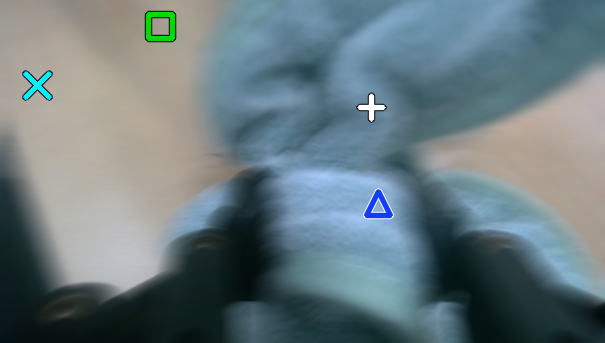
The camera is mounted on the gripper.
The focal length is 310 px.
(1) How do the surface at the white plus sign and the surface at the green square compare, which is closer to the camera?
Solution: surface at the white plus sign
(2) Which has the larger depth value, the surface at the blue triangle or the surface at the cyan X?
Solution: surface at the cyan X
